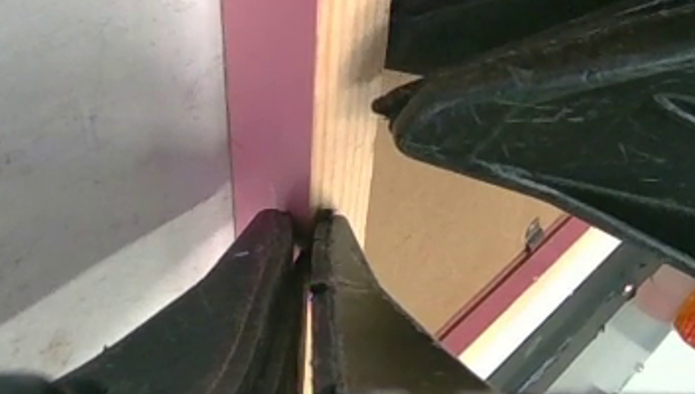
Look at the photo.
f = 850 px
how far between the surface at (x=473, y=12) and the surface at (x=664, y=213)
Roughly 4.5 centimetres.
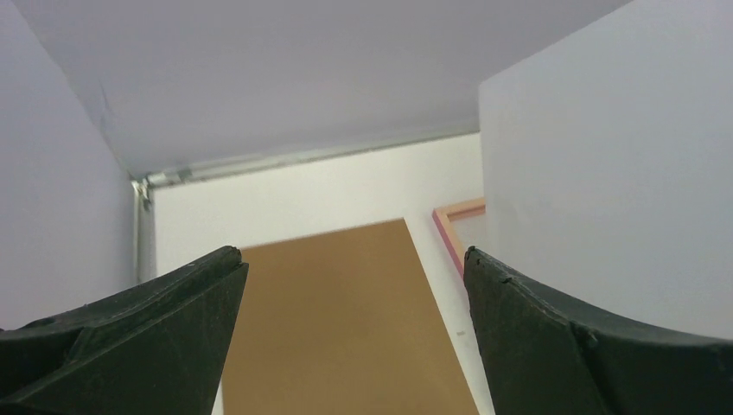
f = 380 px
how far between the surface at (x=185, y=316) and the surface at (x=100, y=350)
Roughly 3.1 centimetres.
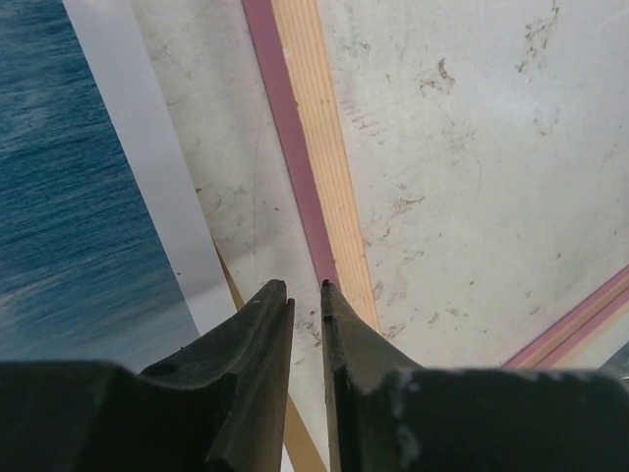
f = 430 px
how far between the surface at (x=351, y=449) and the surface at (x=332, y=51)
Roughly 14.3 centimetres.
